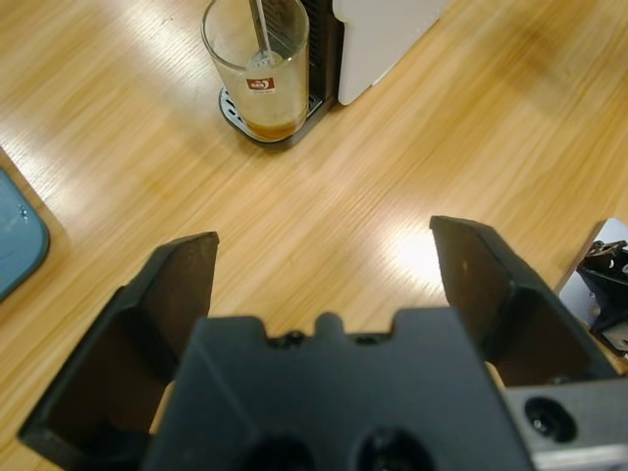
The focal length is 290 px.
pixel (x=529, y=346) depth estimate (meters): 0.08
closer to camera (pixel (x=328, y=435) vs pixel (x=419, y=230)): pixel (x=328, y=435)
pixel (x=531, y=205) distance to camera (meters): 0.29
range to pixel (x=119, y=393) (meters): 0.07
